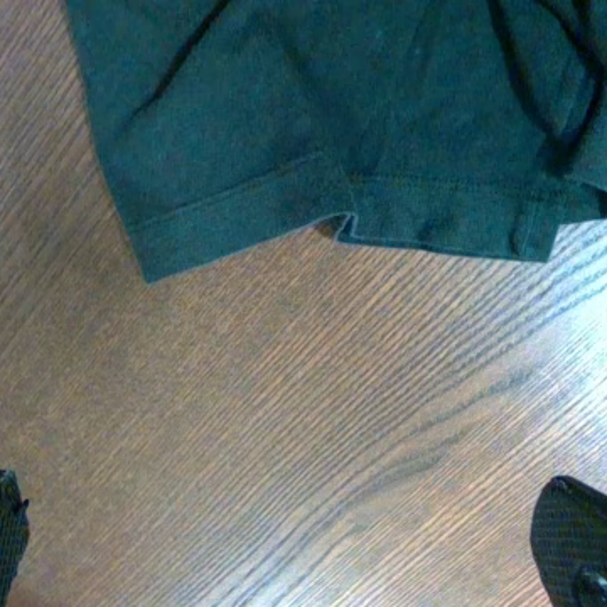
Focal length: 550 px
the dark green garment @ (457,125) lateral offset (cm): right: 6.4
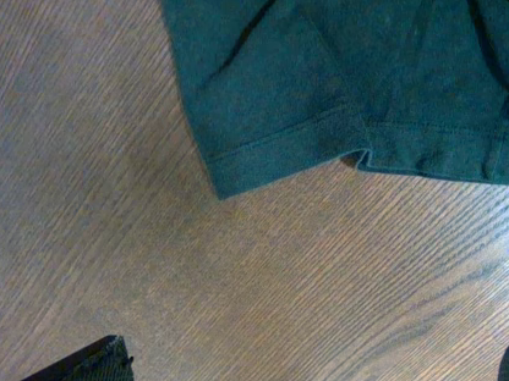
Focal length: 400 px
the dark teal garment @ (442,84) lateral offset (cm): right: 6.2
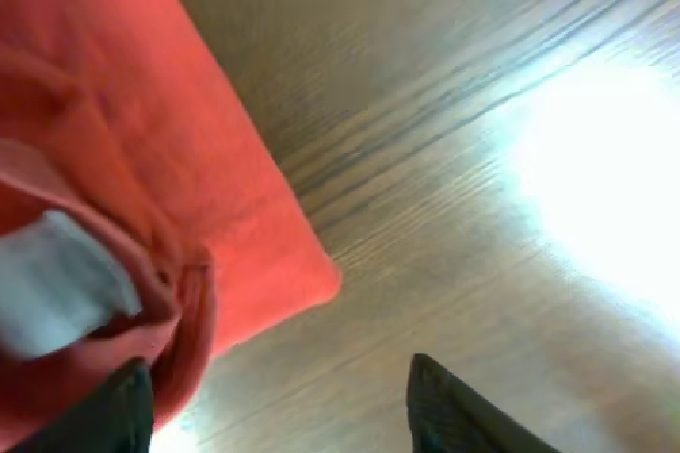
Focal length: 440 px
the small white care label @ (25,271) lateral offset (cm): left: 6.5
